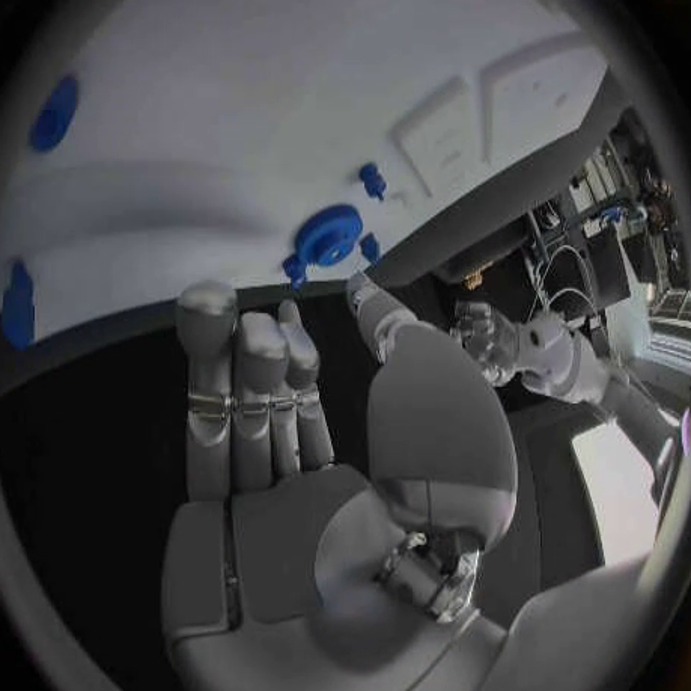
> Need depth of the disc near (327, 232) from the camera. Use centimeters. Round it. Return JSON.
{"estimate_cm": 14}
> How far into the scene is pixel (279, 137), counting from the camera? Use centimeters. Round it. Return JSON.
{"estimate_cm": 7}
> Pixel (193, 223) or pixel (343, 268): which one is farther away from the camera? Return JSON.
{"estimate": "pixel (343, 268)"}
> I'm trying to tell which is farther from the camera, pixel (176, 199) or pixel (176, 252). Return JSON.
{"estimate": "pixel (176, 252)"}
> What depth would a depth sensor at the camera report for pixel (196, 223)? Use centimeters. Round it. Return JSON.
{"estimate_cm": 9}
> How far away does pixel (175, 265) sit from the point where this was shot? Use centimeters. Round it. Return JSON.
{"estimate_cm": 10}
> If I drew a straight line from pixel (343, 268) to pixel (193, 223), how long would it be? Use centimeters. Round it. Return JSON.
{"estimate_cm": 20}
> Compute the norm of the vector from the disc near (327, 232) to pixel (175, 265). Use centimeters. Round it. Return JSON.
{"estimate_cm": 11}
